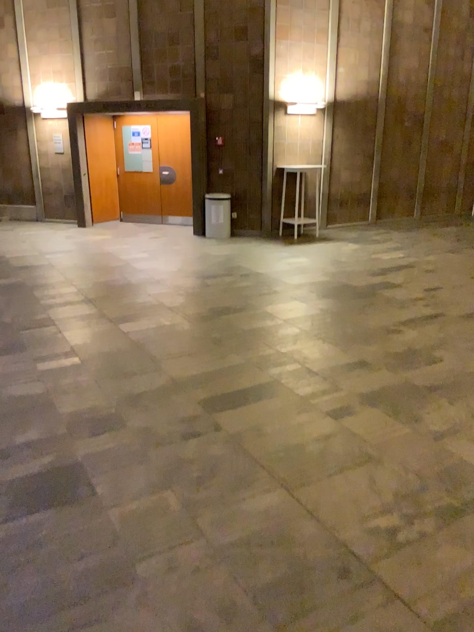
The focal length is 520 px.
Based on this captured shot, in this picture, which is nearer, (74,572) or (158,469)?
(74,572)

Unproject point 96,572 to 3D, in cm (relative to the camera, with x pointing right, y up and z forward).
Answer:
(-51, -96, 191)

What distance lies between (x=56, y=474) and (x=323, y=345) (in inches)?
88.4

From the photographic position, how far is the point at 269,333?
170 inches

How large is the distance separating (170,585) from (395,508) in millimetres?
1003

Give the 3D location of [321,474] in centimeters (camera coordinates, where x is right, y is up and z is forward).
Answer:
(40, -78, 249)

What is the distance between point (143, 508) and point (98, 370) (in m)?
1.53

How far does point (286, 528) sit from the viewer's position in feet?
7.02

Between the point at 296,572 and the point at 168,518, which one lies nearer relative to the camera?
the point at 296,572

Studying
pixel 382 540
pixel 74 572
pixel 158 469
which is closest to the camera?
pixel 74 572

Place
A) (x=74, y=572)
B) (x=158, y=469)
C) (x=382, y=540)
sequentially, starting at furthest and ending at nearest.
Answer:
(x=158, y=469)
(x=382, y=540)
(x=74, y=572)

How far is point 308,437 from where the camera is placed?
280cm

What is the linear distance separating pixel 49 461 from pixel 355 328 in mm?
2718

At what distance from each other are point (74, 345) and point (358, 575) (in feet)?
9.21

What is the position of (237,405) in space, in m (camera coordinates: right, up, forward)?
(0.01, -0.57, 3.14)

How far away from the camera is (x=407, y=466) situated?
2.55 meters

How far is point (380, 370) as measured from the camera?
3617 millimetres

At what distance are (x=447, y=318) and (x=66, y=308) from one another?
3443mm

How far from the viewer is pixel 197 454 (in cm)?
264

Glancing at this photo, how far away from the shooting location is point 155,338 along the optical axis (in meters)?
4.19

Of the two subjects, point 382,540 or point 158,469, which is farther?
point 158,469

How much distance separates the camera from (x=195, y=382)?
3.44 meters

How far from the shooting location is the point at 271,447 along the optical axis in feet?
8.88
